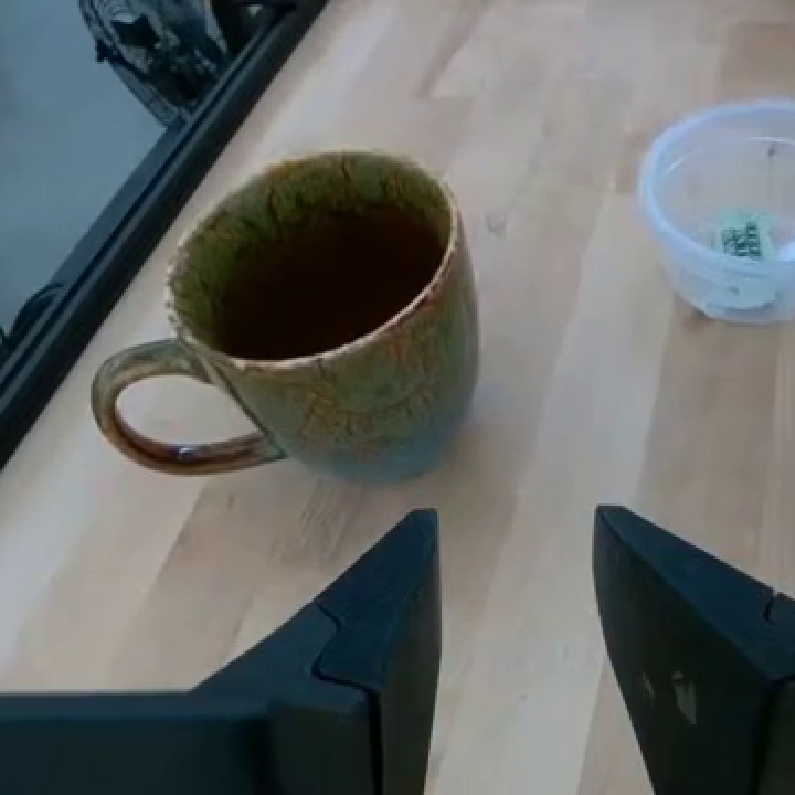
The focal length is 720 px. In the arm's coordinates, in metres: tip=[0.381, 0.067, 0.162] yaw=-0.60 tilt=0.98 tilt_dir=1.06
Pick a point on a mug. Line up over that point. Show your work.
Mug: pixel (323, 305)
Going straight down, the gripper lands at: (547, 743)
Offset right in the image ≈ -0.077 m
Offset up in the image ≈ 0.158 m
Image right, in the arm's axes = (cos(yaw), sin(yaw)) = (cos(-0.60), sin(-0.60)) = (0.825, -0.565)
Image up, in the arm's axes = (-sin(yaw), cos(yaw)) = (0.565, 0.825)
Move = offset right × image right + offset up × image up = -0.077 × (0.825, -0.565) + 0.158 × (0.565, 0.825) = (0.026, 0.174) m
New position = tip + move = (0.381, 0.067) + (0.026, 0.174) = (0.407, 0.241) m
Distance to move = √(0.026² + 0.174²) = 0.176 m
Already lined up (within 0.02 m)? 0.176 ≥ 0.02, so no
